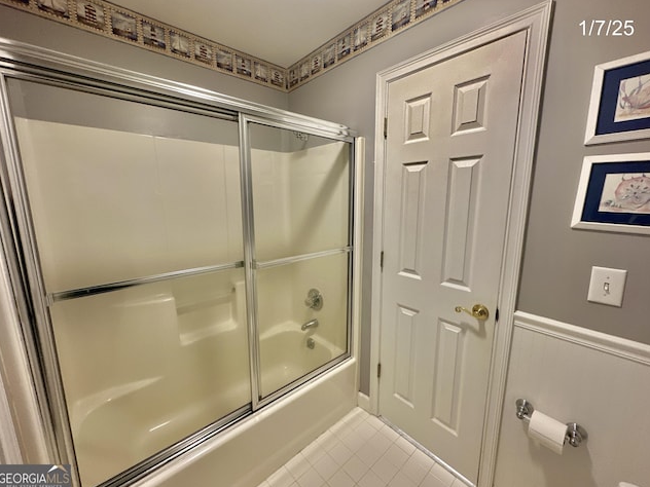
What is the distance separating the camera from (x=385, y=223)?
4.89 feet

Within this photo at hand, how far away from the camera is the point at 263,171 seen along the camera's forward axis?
1793mm

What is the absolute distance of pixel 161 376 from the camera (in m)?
1.64

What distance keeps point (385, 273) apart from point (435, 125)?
2.72 feet

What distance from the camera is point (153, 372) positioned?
162cm

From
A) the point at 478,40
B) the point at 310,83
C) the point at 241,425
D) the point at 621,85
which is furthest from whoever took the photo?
the point at 310,83

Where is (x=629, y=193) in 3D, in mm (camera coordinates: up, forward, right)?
(158, 804, 964)

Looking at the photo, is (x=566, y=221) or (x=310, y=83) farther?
(x=310, y=83)

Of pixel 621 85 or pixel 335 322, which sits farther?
pixel 335 322

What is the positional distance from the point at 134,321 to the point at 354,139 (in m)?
1.73

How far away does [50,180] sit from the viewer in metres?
1.24

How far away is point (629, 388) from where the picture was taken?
86 centimetres

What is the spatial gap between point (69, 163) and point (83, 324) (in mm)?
840

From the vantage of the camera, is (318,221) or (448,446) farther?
(318,221)

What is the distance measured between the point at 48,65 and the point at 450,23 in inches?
59.5

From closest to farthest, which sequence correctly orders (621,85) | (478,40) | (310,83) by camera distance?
(621,85) < (478,40) < (310,83)

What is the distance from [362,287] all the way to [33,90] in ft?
5.80

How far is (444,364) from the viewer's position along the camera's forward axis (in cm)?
134

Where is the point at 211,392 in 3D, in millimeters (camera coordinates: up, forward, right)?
(-1009, 1739, -766)

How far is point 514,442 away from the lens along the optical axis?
1.14 metres

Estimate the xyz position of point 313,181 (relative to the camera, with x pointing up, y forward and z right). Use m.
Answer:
(0.47, 1.93, -0.09)

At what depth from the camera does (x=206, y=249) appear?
5.96 ft

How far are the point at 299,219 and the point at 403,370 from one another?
4.10 feet
